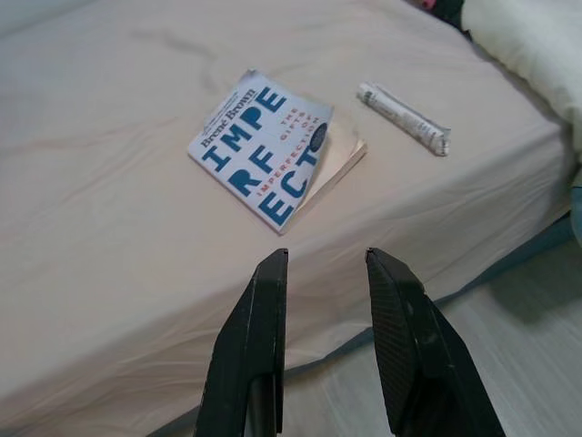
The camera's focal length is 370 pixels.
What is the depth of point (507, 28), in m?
0.430
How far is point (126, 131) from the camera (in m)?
0.550
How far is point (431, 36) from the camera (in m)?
0.509
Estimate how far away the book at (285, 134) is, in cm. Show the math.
True span ≈ 14.8 cm
Edges: (233, 194), (314, 102)
Span in pixels = √((314 - 233)² + (194 - 102)²) = 123 px
Depth = focal length × true span / span in pixels = 370 × 14.8 / 123 = 44.5 cm
